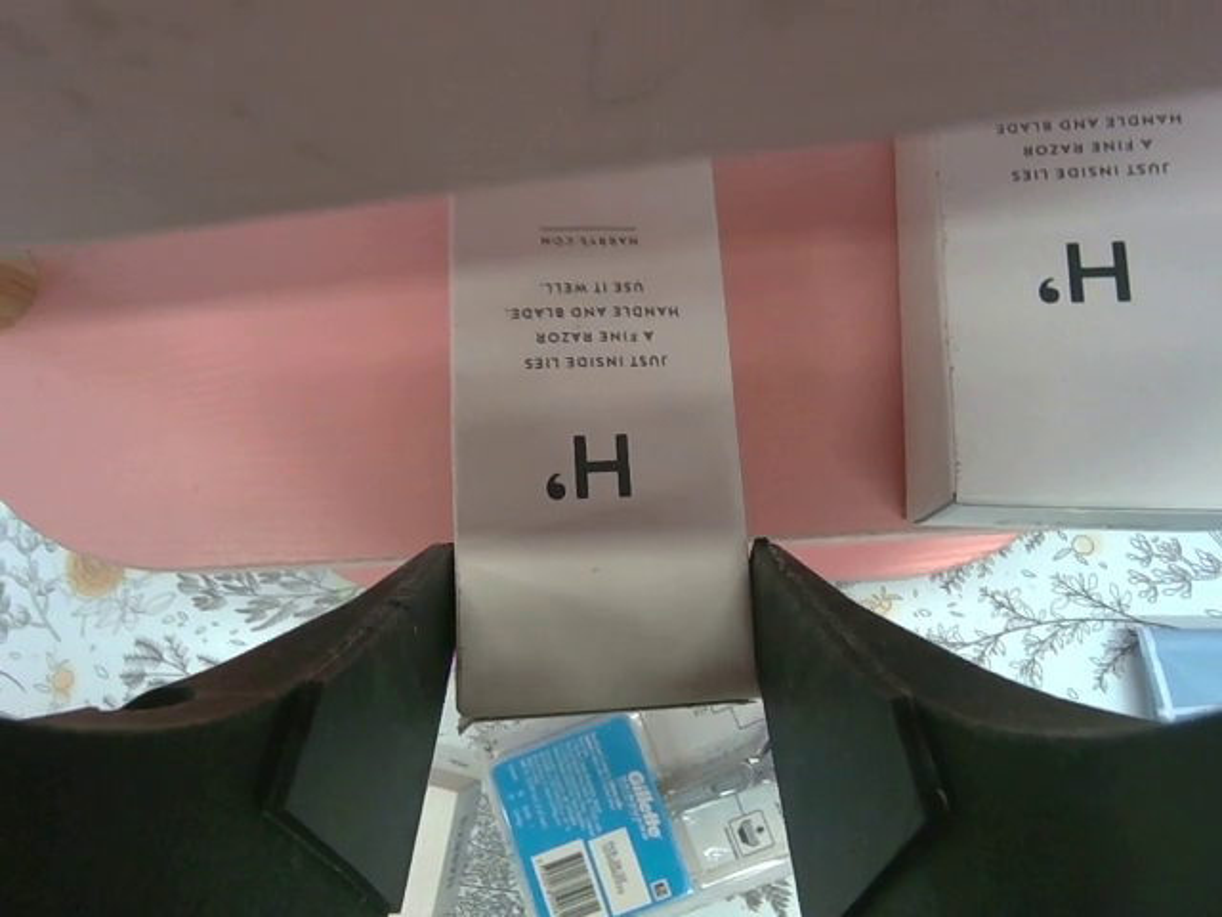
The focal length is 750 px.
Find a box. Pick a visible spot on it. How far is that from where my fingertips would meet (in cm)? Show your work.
Where the fingertips would meet: pixel (604, 563), depth ≈ 14.9 cm
Box: pixel (1062, 266), depth ≈ 14.1 cm
Ahead = object depth - fingertip depth = 14.1 - 14.9 = -0.8 cm
Right of the fingertips ≈ 8.7 cm
Down from the fingertips ≈ -5.7 cm
Straight-line distance = √(ahead² + right² + down²) = √((-0.8)² + 8.7² + (-5.7)²) = 10.4 cm
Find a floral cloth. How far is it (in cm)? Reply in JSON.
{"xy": [1045, 612], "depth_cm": 33.7}
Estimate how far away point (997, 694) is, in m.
0.077
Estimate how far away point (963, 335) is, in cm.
14.1
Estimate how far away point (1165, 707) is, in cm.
30.6
